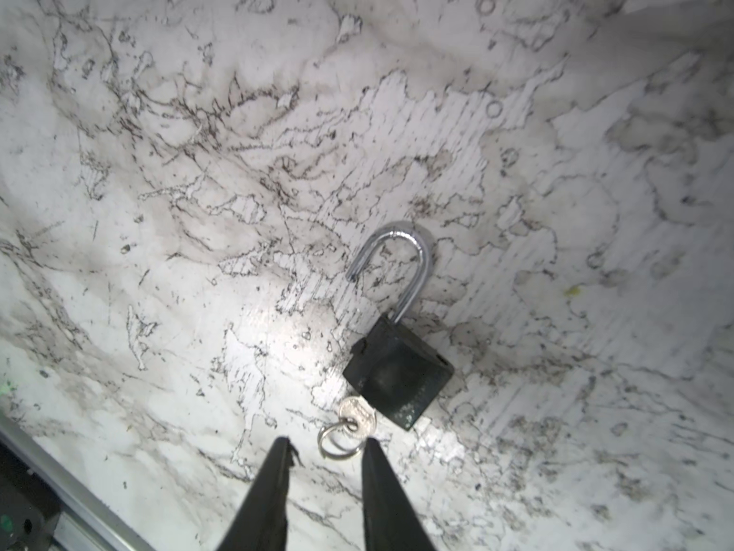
The gripper needs to line up with the black padlock seen at (397, 377); what side-to-side move does that take in cm? Right: 2.6 centimeters
How far must I push the gripper forward so the fingertips line up with the black padlock seen at (397, 377) in cm? 2.6 centimeters
Determine the vertical component, in the gripper camera image, of the black padlock seen at (397, 377)'s offset from the gripper's pointing line. I need it in cm. Up: 0.4 centimeters
